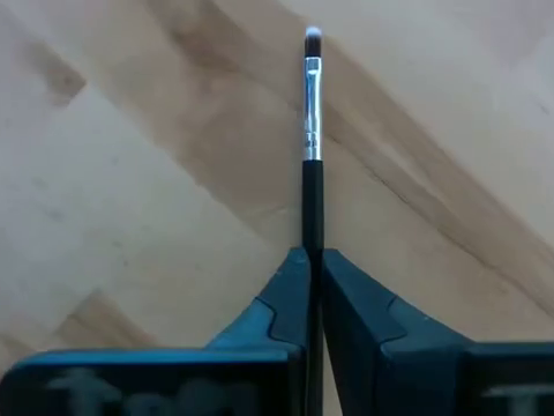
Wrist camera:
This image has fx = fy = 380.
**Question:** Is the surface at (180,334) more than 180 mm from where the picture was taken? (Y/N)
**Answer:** N

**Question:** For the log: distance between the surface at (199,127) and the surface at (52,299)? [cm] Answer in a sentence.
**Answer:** A string stretched from the surface at (199,127) to the surface at (52,299) would measure 6.7 cm.

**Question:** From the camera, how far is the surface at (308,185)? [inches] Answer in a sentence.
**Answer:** The camera is separated from the surface at (308,185) by 4.3 in.

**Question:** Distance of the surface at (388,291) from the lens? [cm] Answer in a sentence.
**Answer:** The estimated depth of the surface at (388,291) from the camera is 7.8 cm.

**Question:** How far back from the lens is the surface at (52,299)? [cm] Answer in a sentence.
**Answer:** Measured from the camera, the surface at (52,299) is 11.3 cm away.

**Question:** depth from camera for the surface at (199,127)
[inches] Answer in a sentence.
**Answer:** From where the picture was taken, the surface at (199,127) is about 4.5 in away.

